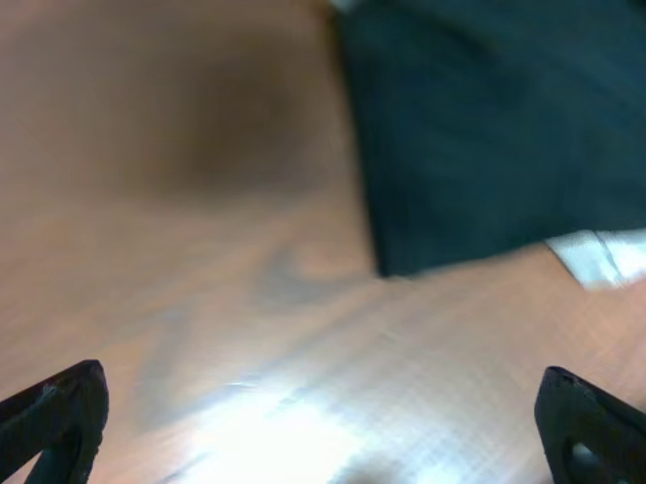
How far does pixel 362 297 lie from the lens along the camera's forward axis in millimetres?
238

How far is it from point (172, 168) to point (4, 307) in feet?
0.37

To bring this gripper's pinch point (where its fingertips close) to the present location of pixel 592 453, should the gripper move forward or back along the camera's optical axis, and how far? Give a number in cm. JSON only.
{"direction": "back", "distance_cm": 1.8}

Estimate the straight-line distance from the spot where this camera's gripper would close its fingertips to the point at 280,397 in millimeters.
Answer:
149

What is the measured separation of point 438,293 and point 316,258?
6.9cm

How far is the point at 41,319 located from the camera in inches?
8.95

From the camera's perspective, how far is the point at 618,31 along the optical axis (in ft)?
0.76

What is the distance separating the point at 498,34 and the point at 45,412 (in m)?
0.25

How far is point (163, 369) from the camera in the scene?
0.756 ft

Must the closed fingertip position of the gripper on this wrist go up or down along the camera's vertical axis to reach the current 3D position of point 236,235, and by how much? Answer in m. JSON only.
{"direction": "up", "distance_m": 0.038}

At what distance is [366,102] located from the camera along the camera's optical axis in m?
0.24

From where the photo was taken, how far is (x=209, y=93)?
23.7 centimetres

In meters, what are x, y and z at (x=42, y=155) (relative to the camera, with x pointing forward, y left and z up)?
(0.231, 0.150, 0.046)

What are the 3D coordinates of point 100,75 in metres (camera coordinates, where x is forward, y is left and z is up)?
(0.234, 0.121, 0.090)

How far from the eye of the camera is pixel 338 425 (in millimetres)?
235

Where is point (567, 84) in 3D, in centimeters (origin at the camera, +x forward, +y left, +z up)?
(22.6, -12.8, 8.3)

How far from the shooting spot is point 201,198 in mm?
235

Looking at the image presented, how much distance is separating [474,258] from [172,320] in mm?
167

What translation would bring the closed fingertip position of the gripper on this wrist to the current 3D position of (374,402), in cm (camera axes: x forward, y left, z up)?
(14.2, -2.9, -5.3)

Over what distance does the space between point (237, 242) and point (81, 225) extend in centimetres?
8.3

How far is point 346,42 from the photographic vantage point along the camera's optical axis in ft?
0.79

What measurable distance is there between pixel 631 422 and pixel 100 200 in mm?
239
